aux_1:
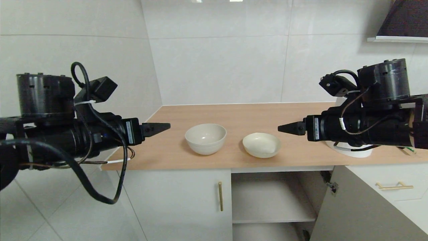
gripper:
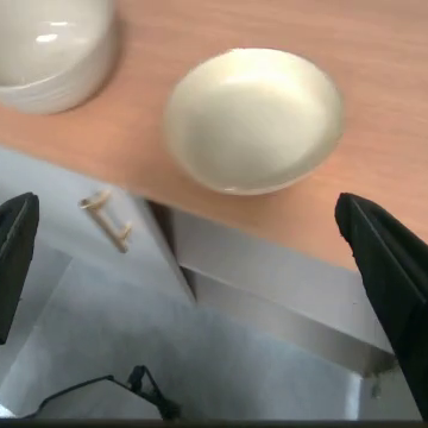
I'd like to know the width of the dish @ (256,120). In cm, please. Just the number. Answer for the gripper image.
13.4
